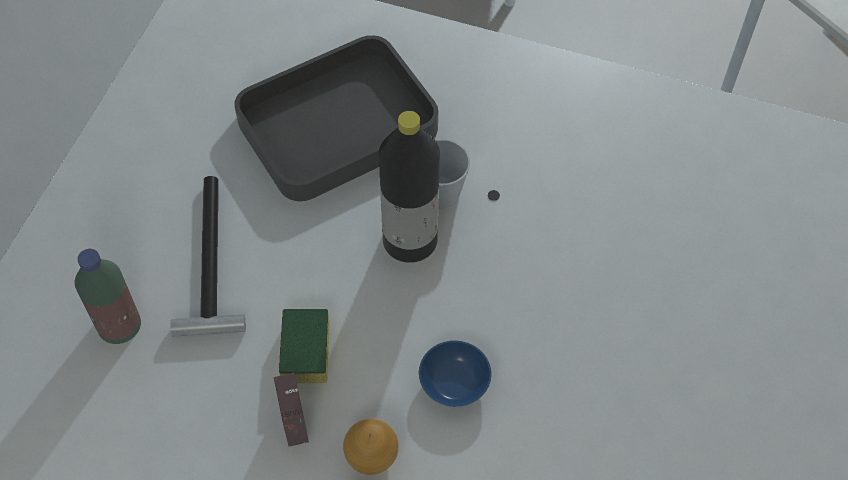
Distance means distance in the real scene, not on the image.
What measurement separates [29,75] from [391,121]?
1.311m

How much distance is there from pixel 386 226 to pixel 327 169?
20.3cm

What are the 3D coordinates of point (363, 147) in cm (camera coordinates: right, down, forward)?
(-10.2, -15.5, 196.3)

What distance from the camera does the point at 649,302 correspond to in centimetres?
181.2

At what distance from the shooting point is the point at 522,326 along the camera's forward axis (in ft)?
5.868

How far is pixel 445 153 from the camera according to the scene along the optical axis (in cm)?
189.0

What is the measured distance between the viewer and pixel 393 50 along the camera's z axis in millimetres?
2019

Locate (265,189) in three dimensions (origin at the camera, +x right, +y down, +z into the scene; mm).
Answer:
(-261, -83, 1920)

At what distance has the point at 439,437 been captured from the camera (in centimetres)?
169.2

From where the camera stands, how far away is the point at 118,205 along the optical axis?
6.239 feet

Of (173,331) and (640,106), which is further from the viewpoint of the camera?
(640,106)

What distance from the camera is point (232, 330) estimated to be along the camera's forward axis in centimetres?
176.4

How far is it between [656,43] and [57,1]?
1548mm

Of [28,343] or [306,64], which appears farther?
[306,64]

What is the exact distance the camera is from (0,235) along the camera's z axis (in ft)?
8.696

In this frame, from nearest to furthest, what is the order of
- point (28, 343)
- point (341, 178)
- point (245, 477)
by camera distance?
point (245, 477) < point (28, 343) < point (341, 178)

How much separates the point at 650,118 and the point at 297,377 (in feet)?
2.499
